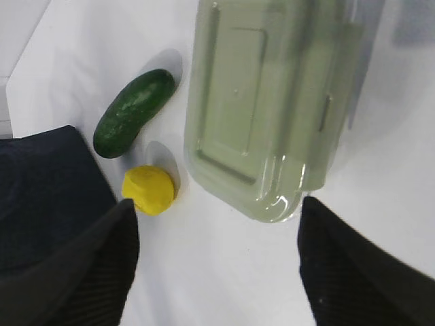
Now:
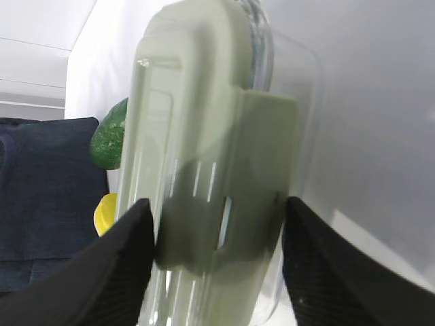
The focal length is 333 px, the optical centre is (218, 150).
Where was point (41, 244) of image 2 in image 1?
[65, 239]
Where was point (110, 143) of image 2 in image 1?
[121, 126]
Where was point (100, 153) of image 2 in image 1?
[109, 140]
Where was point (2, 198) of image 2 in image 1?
[19, 204]
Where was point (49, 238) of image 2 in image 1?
[71, 232]
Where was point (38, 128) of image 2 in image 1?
[24, 142]
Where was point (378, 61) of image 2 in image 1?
out of view
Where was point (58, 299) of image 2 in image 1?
on the gripper
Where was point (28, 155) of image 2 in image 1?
[27, 164]
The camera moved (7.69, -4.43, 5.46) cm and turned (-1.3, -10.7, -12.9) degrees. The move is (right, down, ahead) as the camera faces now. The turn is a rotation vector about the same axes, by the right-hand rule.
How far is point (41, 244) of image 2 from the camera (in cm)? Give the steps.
Same point in image 1: (65, 239)
Lens distortion: small
Without the rotation = (65, 239) rotated by (1.3, 10.7, 12.9) degrees = (122, 198)
Disparity in x = 122 - 41 = 81 px
Pixels from centre = 122 - 218 = -96 px
Depth = (focal length × move right - pixels from centre × move ahead) / disparity = (333 × 7.69 - (-96) × 5.46) / 81 = (2560.77 - (-524.16)) / 81 = 3084.93 / 81 = 38.1 cm
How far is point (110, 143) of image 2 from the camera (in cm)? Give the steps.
Same point in image 1: (121, 126)
Lens distortion: small
Without the rotation = (121, 126) rotated by (1.3, 10.7, 12.9) degrees = (193, 106)
Disparity in x = 193 - 110 = 83 px
Pixels from centre = 193 - 218 = -25 px
Depth = (focal length × move right - pixels from centre × move ahead) / disparity = (333 × 7.69 - (-25) × 5.46) / 83 = (2560.77 - (-136.5)) / 83 = 2697.27 / 83 = 32.5 cm
